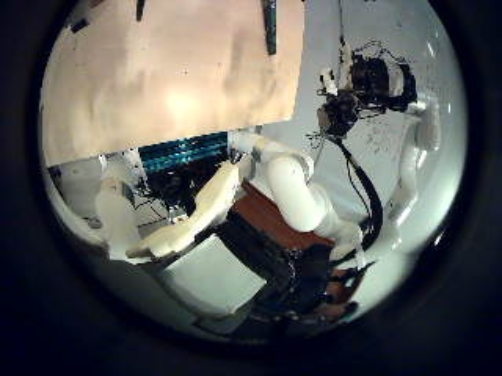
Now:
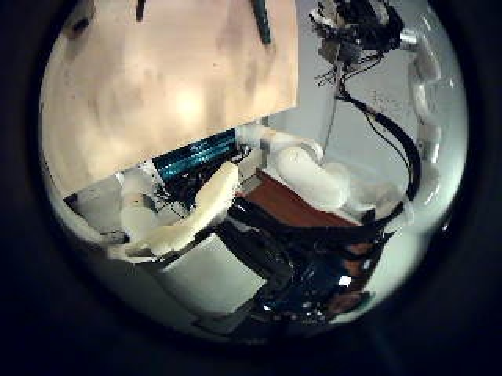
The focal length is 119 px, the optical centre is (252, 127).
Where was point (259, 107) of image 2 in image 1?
[255, 115]
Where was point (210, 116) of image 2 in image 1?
[206, 116]
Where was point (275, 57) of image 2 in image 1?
[278, 68]
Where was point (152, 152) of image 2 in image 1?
[143, 141]
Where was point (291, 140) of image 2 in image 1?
[285, 150]
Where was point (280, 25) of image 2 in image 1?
[286, 38]
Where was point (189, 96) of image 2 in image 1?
[188, 91]
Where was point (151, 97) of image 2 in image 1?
[150, 85]
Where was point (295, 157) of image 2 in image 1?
[289, 168]
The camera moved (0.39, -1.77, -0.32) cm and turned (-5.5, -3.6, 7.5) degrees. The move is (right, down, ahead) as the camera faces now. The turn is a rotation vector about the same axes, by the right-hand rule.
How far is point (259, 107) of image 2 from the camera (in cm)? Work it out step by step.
In image 1: (255, 115)
Lens distortion: small
Without the rotation = (255, 115) rotated by (5.5, 3.6, -7.5) degrees = (260, 102)
Parallax in y = 102 - 107 = -5 px, too small to triangulate
Depth ≈ 49.1 cm
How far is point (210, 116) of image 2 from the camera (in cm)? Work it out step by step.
In image 1: (206, 116)
Lens distortion: small
Without the rotation = (206, 116) rotated by (5.5, 3.6, -7.5) degrees = (212, 110)
Parallax in y = 110 - 116 = -6 px, too small to triangulate
Depth ≈ 35.2 cm
